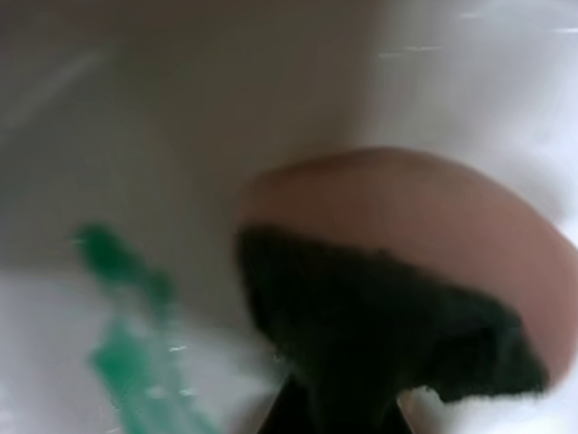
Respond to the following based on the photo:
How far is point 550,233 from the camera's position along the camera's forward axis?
3.23 inches

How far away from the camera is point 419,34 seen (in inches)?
2.62

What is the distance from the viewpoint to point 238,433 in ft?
0.342

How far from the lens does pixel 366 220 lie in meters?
0.080

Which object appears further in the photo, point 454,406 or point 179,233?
point 454,406

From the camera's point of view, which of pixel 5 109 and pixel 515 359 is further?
pixel 515 359

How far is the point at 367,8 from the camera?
0.065 m

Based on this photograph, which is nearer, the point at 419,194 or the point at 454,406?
the point at 419,194

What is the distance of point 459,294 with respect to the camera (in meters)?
0.084

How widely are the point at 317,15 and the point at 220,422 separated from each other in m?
0.082

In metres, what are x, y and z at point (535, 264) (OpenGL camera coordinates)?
(0.046, -0.009, -0.084)

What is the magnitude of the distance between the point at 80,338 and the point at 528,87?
8.8cm

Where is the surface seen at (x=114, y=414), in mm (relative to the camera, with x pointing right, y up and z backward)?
(-35, -39, -99)

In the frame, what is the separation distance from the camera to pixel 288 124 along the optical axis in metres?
0.074

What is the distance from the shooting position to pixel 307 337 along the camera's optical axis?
0.285 ft

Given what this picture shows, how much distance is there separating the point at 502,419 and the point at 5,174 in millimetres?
110

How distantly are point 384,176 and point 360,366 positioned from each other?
1.36 inches

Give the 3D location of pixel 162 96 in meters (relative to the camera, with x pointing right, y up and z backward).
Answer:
(-0.018, 0.017, -0.071)

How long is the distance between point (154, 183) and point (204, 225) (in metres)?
0.010

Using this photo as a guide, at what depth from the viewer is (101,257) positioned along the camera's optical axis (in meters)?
0.084

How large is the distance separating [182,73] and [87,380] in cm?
6.2
